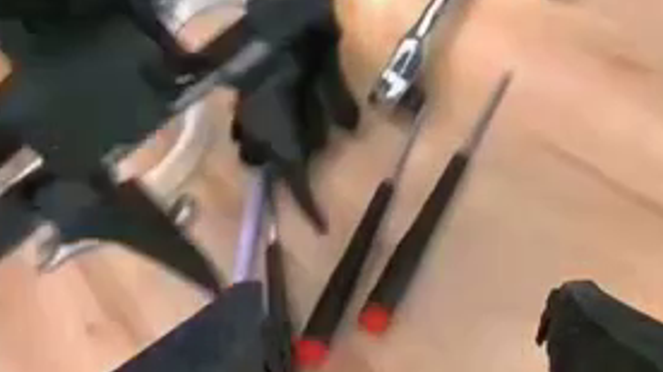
The camera is separated from the spot at (387, 198) by 432 mm.
In this image, the depth of the spot at (649, 298) is roughly 338 mm.
The 3D distance between the spot at (649, 298) and the spot at (435, 147) comes to 150 mm.
Of the spot at (435, 147) and the spot at (570, 222), the lower depth value goes to the spot at (570, 222).
The photo places the spot at (323, 344) at a depth of 388 mm.
